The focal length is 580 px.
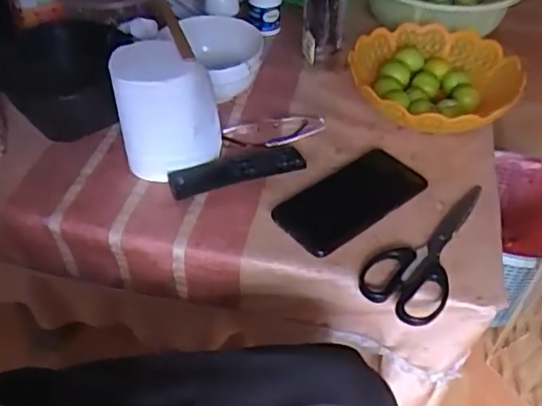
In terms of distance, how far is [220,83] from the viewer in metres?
0.666

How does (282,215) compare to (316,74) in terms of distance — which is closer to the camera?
(282,215)

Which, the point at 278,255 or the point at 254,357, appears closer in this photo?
the point at 254,357

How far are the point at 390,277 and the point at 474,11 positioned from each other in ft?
1.338

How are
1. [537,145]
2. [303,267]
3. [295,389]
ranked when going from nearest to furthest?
[295,389], [303,267], [537,145]

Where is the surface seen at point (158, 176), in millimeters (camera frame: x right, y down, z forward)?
(-122, -29, 621)

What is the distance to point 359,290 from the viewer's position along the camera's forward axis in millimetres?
536

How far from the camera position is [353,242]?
1.851ft

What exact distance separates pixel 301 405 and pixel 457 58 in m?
0.530

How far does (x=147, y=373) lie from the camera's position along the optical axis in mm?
418

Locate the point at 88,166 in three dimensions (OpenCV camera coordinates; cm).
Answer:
(-20.1, -4.0, 62.9)

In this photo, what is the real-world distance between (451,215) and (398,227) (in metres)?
0.058

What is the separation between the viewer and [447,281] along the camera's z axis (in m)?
0.543

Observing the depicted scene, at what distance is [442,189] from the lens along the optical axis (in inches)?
24.41

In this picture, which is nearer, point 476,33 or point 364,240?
point 364,240

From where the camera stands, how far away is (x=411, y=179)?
0.629 meters

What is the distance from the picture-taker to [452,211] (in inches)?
23.59

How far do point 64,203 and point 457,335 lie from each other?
41.0 centimetres

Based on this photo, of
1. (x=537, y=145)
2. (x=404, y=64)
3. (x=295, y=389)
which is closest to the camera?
(x=295, y=389)

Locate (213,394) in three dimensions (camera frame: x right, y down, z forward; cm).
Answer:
(-3.9, 12.9, 39.3)

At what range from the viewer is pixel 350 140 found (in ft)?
2.238

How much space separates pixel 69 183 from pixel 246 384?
1.051 ft

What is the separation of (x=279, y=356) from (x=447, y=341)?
21.0cm
